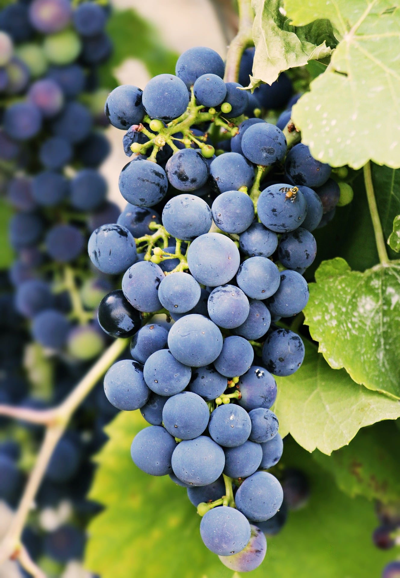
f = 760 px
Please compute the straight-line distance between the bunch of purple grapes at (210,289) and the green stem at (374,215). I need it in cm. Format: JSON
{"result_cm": 7.4}
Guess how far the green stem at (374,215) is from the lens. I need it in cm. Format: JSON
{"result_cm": 24.8}
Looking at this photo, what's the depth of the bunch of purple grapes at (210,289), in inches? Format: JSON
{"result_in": 8.0}
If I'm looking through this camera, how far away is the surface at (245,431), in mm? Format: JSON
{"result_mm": 193}
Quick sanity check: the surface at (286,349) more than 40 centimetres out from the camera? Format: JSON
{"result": false}
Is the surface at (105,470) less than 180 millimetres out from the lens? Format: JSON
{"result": false}
